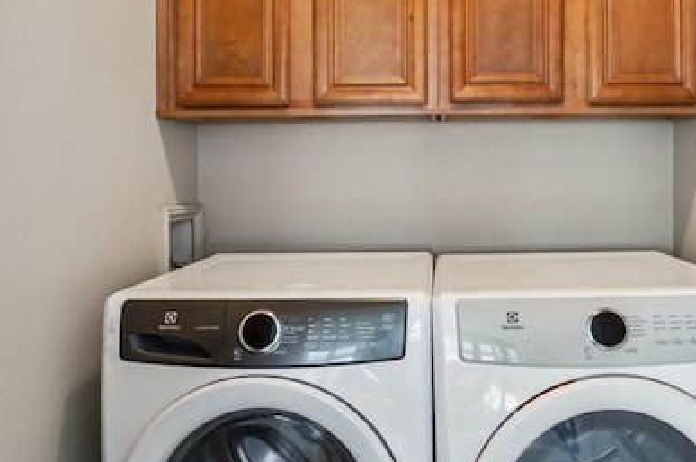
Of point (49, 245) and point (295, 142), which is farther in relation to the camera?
point (295, 142)

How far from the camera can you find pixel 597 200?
1.90 meters

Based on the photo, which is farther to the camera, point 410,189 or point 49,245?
point 410,189

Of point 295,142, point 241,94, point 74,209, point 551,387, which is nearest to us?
point 551,387

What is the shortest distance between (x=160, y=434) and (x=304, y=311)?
332 millimetres

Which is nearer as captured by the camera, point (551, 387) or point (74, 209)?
point (551, 387)

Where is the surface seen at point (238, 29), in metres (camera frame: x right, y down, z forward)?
(-0.29, -0.55, 1.70)

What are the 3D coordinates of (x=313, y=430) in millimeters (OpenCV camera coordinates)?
(-60, 387, 1248)

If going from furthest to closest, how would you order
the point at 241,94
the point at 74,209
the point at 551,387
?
the point at 241,94
the point at 74,209
the point at 551,387

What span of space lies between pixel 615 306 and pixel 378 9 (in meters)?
1.01

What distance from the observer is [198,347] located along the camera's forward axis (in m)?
1.22

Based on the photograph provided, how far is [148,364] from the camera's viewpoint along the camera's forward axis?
1233 millimetres

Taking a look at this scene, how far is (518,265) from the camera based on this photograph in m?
1.53

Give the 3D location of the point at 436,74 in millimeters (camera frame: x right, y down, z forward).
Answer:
(243, -429, 1640)

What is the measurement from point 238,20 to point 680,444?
146cm

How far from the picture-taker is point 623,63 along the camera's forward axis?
61.6 inches

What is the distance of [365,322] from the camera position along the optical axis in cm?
117

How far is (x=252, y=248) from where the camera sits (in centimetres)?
205

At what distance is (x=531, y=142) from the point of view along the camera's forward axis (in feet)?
6.29

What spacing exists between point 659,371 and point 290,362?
0.68 m

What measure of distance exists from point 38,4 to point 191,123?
77 cm

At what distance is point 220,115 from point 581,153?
112 cm

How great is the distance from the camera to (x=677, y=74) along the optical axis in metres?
1.54
